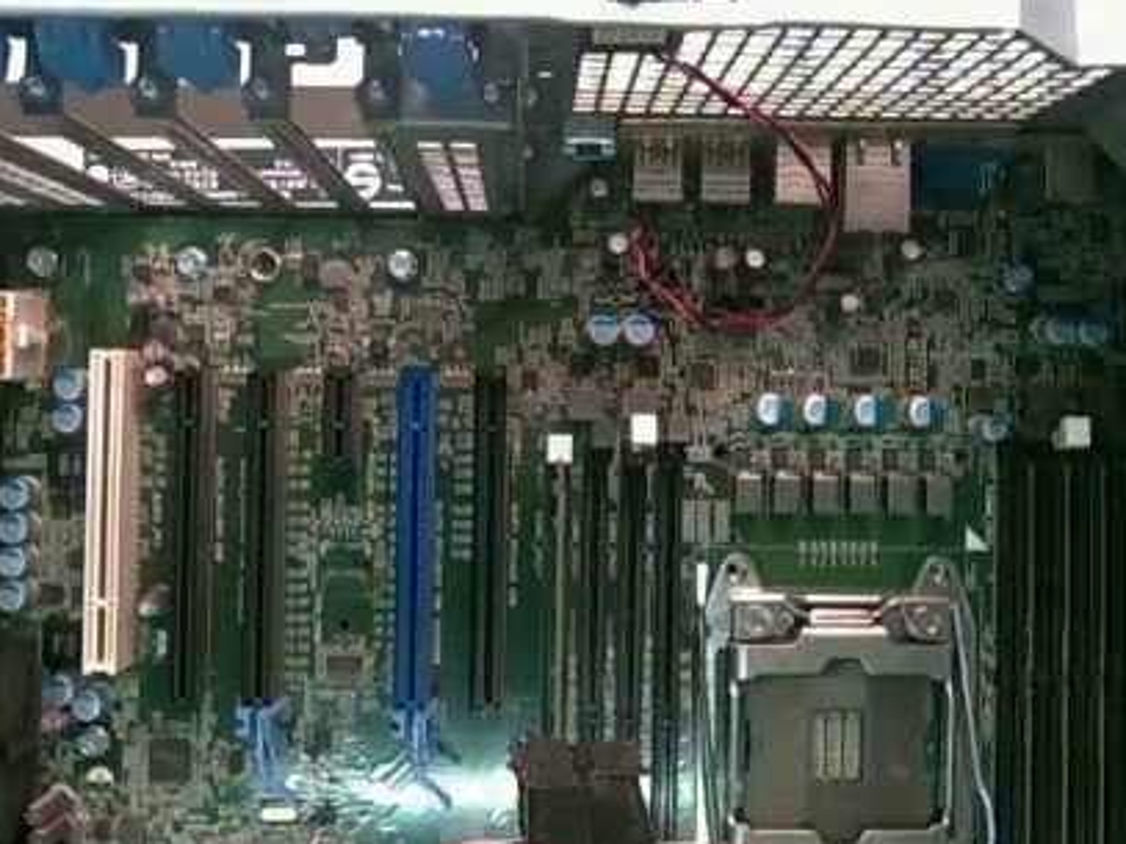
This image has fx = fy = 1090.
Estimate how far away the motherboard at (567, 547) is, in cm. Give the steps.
Actual size ≈ 27.3 cm
Edges: (0, 590), (999, 515)
Size in the image = sqrt((999 - 0)^2 + (590 - 515)^2) = 1002 px
Distance from the camera = focal length * actual size / size in the image = 1090 * 27.3 / 1002 = 29.7 cm
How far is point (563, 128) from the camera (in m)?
0.277
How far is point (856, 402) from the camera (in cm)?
29.3
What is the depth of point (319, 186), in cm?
26.4
